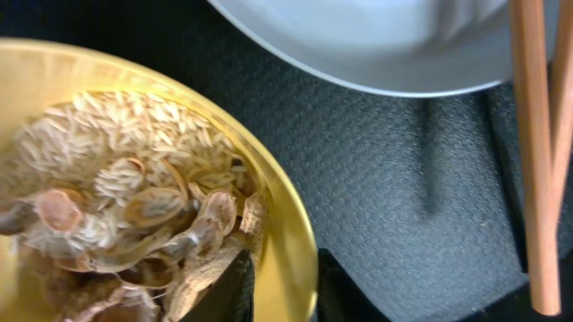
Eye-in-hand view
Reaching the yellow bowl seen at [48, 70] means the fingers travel 0.07 m to the left, 0.06 m up and 0.02 m forward.
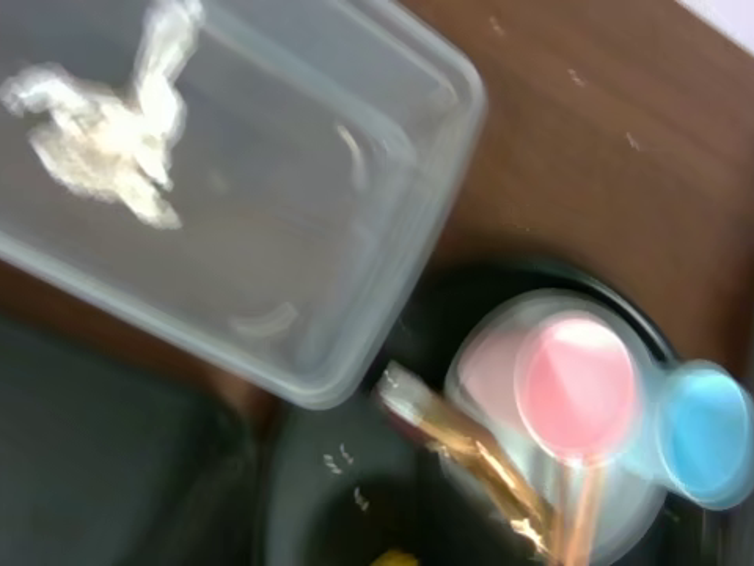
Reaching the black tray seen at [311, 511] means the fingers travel 0.02 m to the left, 0.19 m down and 0.15 m forward.
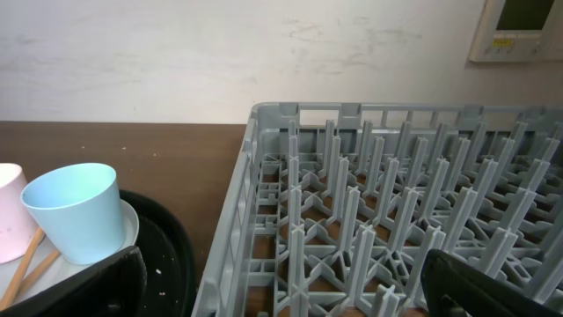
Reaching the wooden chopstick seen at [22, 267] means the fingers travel 0.23 m to the left, 0.12 m down and 0.12 m forward.
